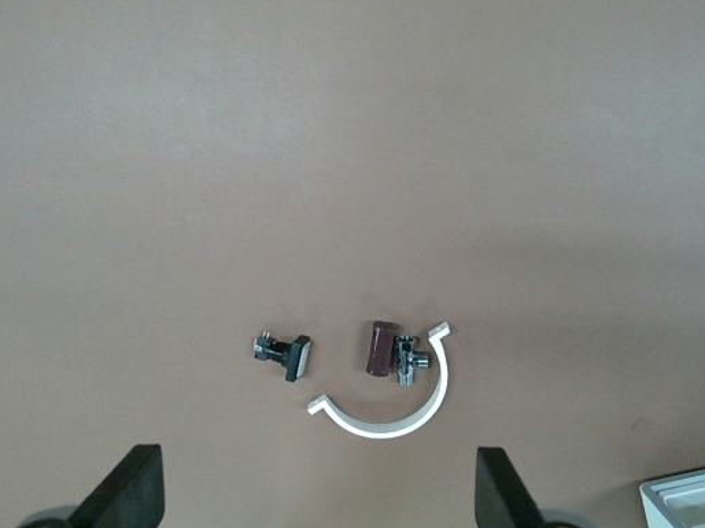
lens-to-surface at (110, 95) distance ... 0.61 m.
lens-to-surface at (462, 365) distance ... 0.64 m.
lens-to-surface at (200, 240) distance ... 0.64 m.
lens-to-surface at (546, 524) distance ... 0.11 m.
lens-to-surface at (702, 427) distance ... 0.64 m.
